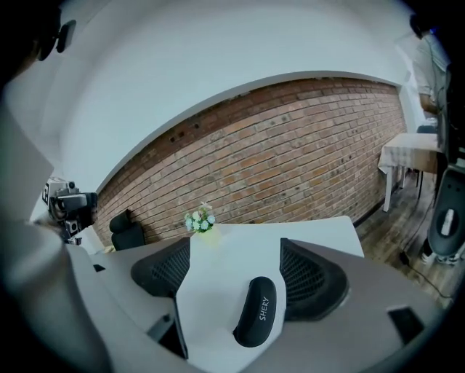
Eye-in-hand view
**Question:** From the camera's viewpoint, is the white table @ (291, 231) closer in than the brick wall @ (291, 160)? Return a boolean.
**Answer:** true

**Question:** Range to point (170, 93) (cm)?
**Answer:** about 46.0 centimeters

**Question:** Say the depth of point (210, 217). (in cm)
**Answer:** about 49.9 centimeters

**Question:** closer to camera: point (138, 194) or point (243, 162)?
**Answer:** point (243, 162)

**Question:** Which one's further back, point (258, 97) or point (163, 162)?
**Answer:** point (163, 162)

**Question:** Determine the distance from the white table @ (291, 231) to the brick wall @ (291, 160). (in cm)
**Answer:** about 46.9 centimeters

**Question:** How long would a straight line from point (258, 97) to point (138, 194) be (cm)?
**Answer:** about 118.8 centimeters

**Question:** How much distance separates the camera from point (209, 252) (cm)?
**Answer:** about 46.4 centimeters

